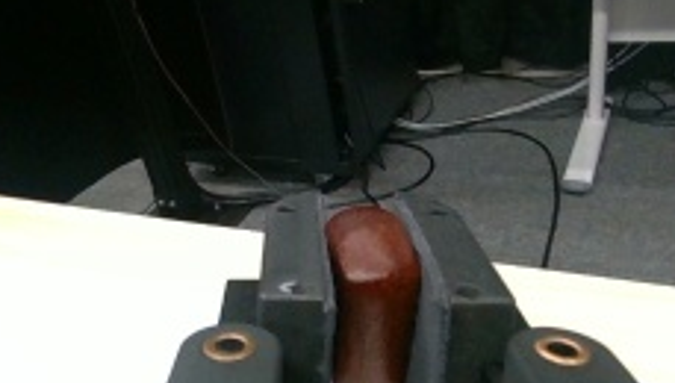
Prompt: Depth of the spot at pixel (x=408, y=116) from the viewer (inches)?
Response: It's roughly 83.2 in from the lens.

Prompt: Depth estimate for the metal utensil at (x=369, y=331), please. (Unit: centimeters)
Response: Somewhere near 8.7 cm.

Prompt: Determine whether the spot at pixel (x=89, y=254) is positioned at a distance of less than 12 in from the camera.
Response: no

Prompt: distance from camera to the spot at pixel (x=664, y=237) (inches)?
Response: 57.5 in, roughly.

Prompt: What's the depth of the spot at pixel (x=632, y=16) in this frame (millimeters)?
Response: The camera is 1763 mm from the spot at pixel (x=632, y=16).

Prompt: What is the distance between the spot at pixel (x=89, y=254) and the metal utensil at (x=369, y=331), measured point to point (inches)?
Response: ~17.6 in

